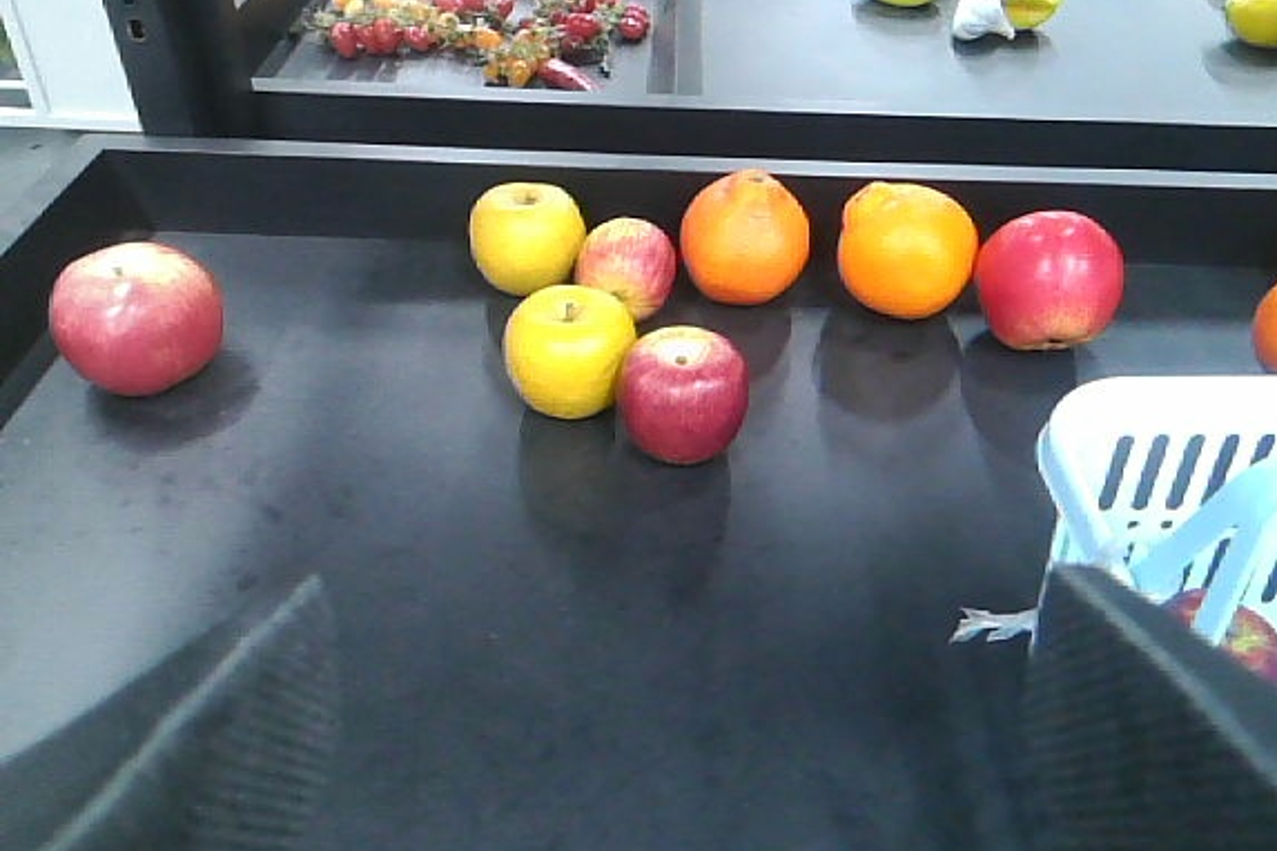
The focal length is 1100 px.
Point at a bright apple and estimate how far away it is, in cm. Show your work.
Pixel: (137, 308)
Edge pixels: (135, 241), (135, 395)
Apparent size = 395 − 241 = 154 px
Actual size ≈ 9.1 cm
Distance = focal length × actual size ÷ apparent size = 1100 × 9.1 ÷ 154 = 65.0 cm
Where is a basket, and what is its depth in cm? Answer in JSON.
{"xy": [1271, 493], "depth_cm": 33.4}
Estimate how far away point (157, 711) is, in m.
0.09
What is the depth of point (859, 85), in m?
1.07
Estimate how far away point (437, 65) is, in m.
1.07
